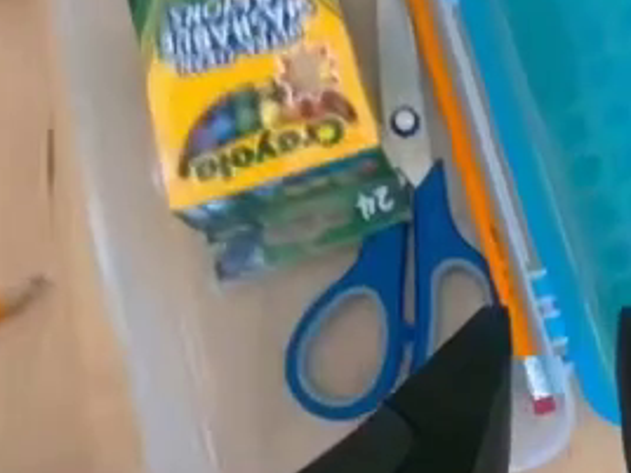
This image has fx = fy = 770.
How far is it from the orange pencil at column 460, row 144 over to the surface at column 488, row 424? Report lengths in cm. Roughly is fine. Reply in plain English. The vector from the orange pencil at column 460, row 144 to the surface at column 488, row 424 has a length of 21 cm.
Please tell me whether the surface at column 97, row 248 or the surface at column 592, row 208 is farther from the camera. Reply in plain English. As for the surface at column 97, row 248 and the surface at column 592, row 208, the farther away is the surface at column 97, row 248.
From the surface at column 446, row 252, how far is the surface at column 125, row 250? Report lengths in cm. Roughly is fine. Reply in plain English. The 3D distance between the surface at column 446, row 252 and the surface at column 125, row 250 comes to 12 cm.
